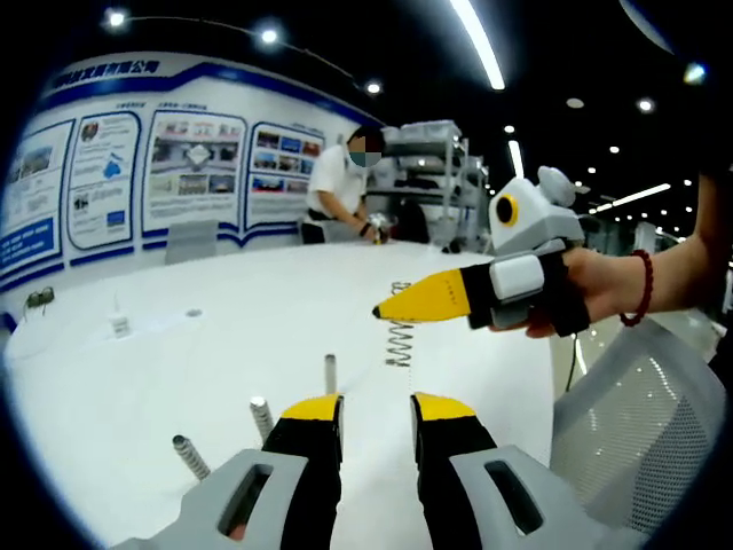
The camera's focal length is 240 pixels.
How far does the camera sit from point x=274, y=180? Round it.

7 ft

How far from point x=383, y=242 is point x=277, y=150? Round it.

5 ft

Looking at this photo, what's the depth of point x=383, y=242? Round it.

5 ft

Tell me if point x=331, y=109 is beyond 4 ft from the camera. (yes/no)

yes

What depth does the camera see point x=293, y=126 at? Round it.

7 ft

What's the z-distance of point x=277, y=150 from the camera? Round it.

7 ft

Is point x=349, y=447 in front of point x=276, y=238, as seen from the camera? (yes/no)

yes

